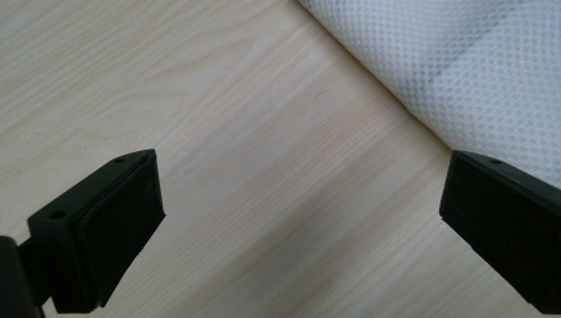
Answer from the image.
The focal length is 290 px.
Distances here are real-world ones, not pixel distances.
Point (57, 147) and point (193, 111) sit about 8.7 cm from each other.
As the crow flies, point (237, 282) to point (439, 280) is 10.6 cm.
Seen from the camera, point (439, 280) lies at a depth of 14.8 cm.
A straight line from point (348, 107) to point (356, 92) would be 1.2 cm long.
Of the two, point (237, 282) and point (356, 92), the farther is point (356, 92).
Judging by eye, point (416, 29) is 16.6 cm from the camera.
